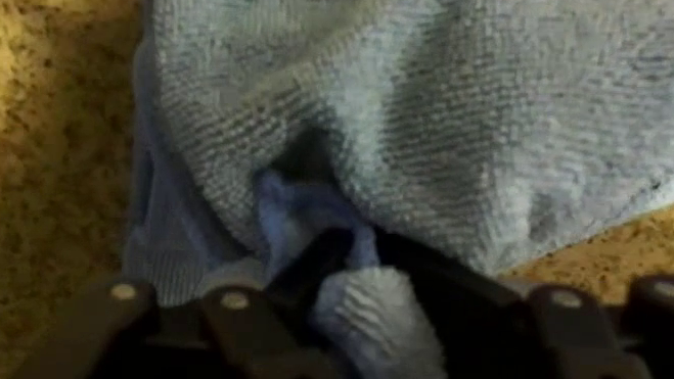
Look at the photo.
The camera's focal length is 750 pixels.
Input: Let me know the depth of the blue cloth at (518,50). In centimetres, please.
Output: 15.4
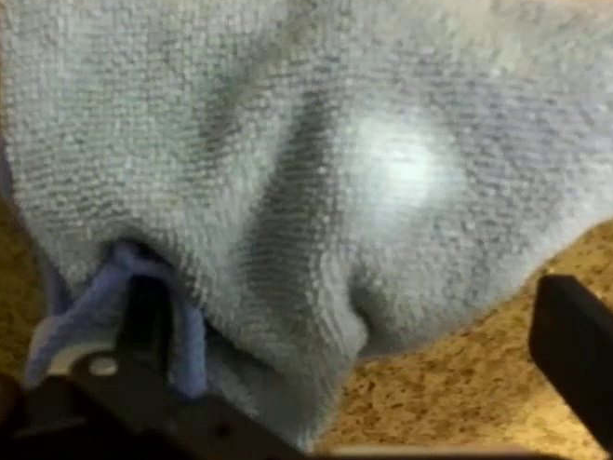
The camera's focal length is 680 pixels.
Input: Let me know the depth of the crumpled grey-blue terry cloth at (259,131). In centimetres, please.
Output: 13.6
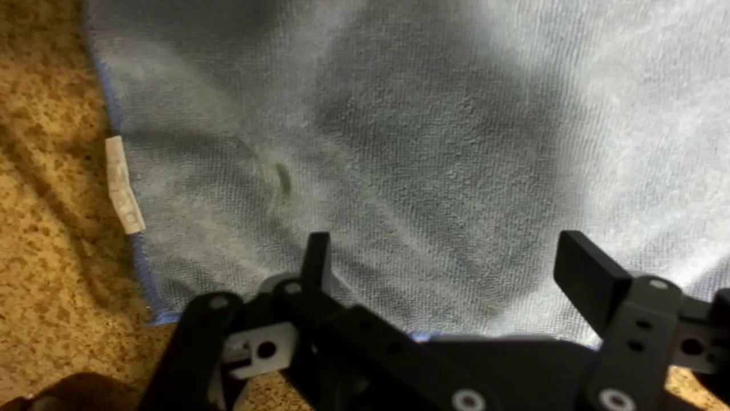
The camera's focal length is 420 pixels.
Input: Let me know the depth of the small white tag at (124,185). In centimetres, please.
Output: 19.8
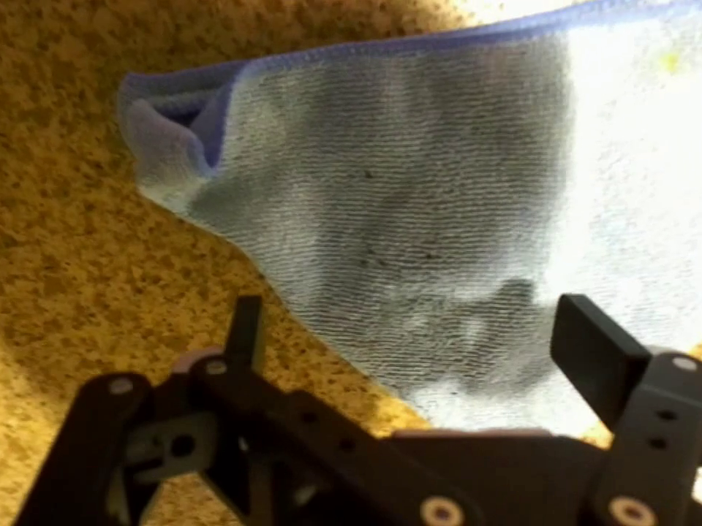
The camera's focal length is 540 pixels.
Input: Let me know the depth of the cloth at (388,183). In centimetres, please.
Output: 18.8
